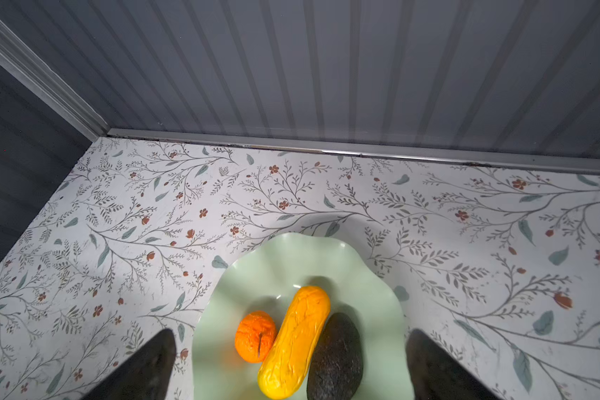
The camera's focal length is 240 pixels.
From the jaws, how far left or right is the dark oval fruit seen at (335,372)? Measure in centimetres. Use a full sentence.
To line the gripper up with the dark oval fruit seen at (335,372), it needs to move 4.5 centimetres right.
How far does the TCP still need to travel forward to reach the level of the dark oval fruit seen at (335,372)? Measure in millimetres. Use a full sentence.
In the pointing direction, the distance still to close between the jaws and the dark oval fruit seen at (335,372) is 80 millimetres.
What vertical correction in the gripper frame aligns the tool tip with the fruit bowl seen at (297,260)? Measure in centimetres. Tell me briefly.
Move 10.7 centimetres down.
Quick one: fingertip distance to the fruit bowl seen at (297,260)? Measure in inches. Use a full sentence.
The fruit bowl seen at (297,260) is located 8.3 inches from the end effector's fingertips.
